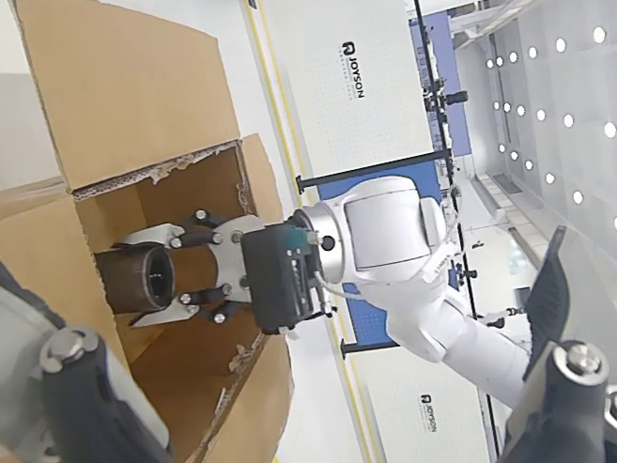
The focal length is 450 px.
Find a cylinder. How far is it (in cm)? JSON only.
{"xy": [140, 275], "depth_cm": 34.5}
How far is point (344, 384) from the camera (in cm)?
372.5
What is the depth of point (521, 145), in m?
7.656
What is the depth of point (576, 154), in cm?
691.2
